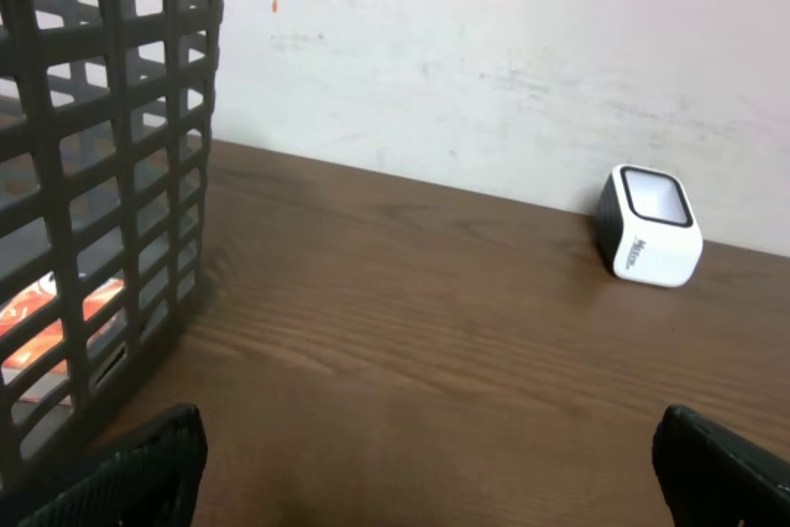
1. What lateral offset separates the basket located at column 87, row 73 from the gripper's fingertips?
Left: 21.3 cm
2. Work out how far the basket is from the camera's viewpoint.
~29.5 cm
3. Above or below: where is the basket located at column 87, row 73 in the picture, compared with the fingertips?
Above
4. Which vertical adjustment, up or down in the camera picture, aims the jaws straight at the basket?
Up
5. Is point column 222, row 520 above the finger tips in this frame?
No
